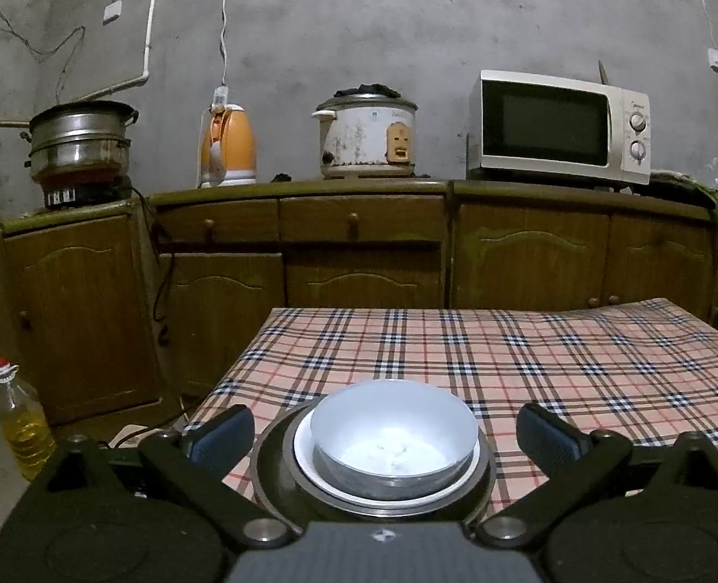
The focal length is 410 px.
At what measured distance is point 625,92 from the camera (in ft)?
2.485

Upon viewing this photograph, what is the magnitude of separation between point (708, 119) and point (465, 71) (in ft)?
3.288

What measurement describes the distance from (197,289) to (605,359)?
92.4 cm

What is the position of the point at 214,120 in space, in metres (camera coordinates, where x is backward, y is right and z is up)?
(-0.940, -0.376, 0.443)

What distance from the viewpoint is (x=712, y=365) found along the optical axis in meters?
0.474

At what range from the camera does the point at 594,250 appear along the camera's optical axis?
819 mm

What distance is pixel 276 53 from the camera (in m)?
1.258

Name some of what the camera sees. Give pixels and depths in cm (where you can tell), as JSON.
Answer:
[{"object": "microwave", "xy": [561, 128], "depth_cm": 82.9}, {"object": "oil bottle", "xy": [18, 417]}, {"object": "rice cooker", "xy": [366, 135], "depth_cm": 97.1}, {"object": "steel pot", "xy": [79, 146], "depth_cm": 83.4}, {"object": "checked table", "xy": [579, 357], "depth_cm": 55.2}, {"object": "orange kettle", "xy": [226, 146], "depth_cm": 98.2}]

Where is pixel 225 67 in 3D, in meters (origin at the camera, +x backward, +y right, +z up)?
(-1.290, -0.504, 0.833)

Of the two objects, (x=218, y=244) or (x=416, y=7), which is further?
(x=416, y=7)

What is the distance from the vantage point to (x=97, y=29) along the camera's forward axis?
1.283m

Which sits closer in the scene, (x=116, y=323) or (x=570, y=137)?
(x=570, y=137)

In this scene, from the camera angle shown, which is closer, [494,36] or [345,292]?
[345,292]

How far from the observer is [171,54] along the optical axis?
4.248 feet

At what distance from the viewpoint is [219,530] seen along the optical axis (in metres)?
0.060

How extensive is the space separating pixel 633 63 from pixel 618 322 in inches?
43.26

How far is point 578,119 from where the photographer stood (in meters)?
0.811

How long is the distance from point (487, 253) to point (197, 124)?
3.818 feet
